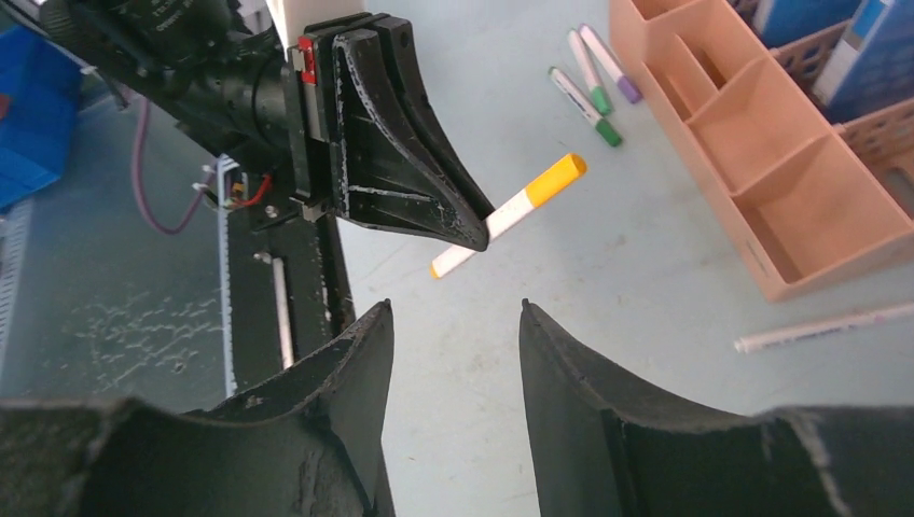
If you faced the camera, which of your ears, right or left, would be nearer to the white marker seen at (629, 91)?
Answer:
left
To approach the teal-capped marker seen at (572, 92) from its side facing toward the gripper, should you come in from the left or right, in the camera's view?
Answer:
left
If you covered the half of the photo that doesn't show the white marker seen at (629, 91), which half would stay visible, right or left?
Answer:
right
